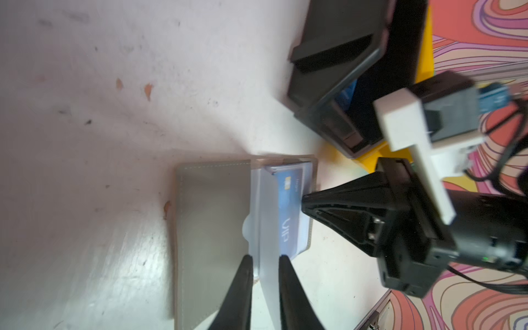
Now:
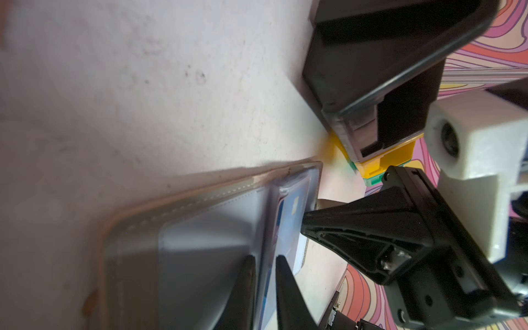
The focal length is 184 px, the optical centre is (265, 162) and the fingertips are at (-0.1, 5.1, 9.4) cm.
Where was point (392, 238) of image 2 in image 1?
[366, 206]
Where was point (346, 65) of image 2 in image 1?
[312, 85]
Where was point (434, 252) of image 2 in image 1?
[400, 216]
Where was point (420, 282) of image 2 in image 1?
[396, 245]
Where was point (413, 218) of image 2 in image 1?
[383, 191]
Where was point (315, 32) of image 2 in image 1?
[294, 67]
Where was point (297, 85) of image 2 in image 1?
[283, 102]
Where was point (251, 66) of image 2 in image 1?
[245, 94]
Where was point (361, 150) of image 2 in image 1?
[351, 147]
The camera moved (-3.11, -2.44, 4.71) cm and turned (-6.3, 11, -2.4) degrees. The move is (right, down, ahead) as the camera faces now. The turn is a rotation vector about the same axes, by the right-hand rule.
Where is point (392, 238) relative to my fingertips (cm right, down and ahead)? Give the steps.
In image 1: (366, 206)
Lens distortion: small
With the camera's turn undone = (366, 206) rotated by (6.3, -11, 2.4) degrees = (321, 186)
Disparity in x = 321 - 392 = -71 px
Pixels from centre = 321 - 265 = 56 px
Depth = (focal length · move right - pixels from centre · move ahead) / disparity = (184 · (-3.11) - 56 · 4.71) / (-71) = (-572.24 - 263.76) / (-71) = -836 / (-71) = 11.8 cm
Right of the camera ≈ 8.1 cm
Down from the camera ≈ 4.6 cm
Offset = (right, down, depth) - fingertips = (8.1, 4.6, 11.8) - (-0.1, 5.1, 9.4) = (8.2, -0.5, 2.4) cm
If I closed now, would that point be between the fingertips? no
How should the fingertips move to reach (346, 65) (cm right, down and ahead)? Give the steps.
In image 1: (312, 85)
Lens distortion: small
With the camera's turn undone = (312, 85) rotated by (6.3, -11, 2.4) degrees = (281, 64)
Disparity in x = 281 - 346 = -65 px
Pixels from centre = 281 - 265 = 16 px
Depth = (focal length · move right - pixels from centre · move ahead) / disparity = (184 · (-3.11) - 16 · 4.71) / (-65) = (-572.24 - 75.36) / (-65) = -647.6 / (-65) = 10.0 cm
Right of the camera ≈ 4.4 cm
Down from the camera ≈ -4.9 cm
Offset = (right, down, depth) - fingertips = (4.4, -4.9, 10.0) - (-0.1, 5.1, 9.4) = (4.5, -10.0, 0.6) cm
If I closed now, would that point be between the fingertips? no
